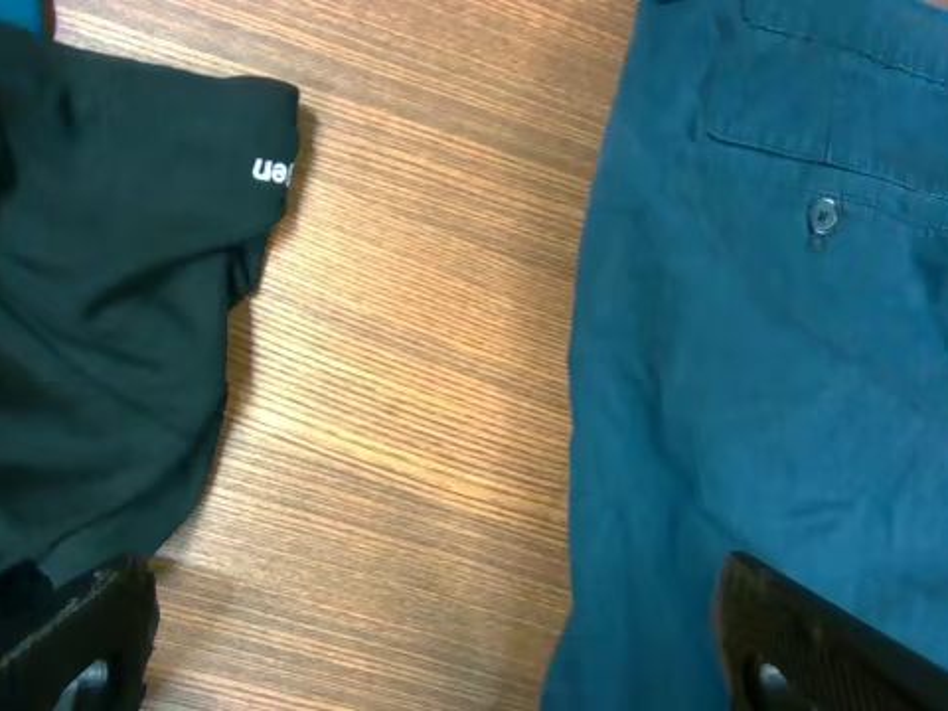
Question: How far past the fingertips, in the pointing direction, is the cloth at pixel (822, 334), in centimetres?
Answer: 16.1 centimeters

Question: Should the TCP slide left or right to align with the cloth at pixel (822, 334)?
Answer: right

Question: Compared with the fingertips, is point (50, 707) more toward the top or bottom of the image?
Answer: bottom

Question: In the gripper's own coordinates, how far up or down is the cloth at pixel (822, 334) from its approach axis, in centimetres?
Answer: down 3.1 centimeters

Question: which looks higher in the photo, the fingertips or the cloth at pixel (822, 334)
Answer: the cloth at pixel (822, 334)

